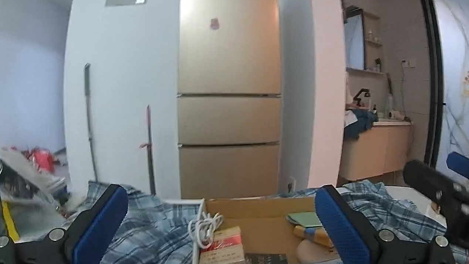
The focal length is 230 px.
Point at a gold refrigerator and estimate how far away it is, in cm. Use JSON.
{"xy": [229, 102], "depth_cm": 110.0}
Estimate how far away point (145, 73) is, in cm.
150.8
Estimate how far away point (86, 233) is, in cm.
6.5
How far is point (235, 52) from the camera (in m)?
1.080
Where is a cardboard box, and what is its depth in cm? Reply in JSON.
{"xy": [266, 230], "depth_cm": 35.0}
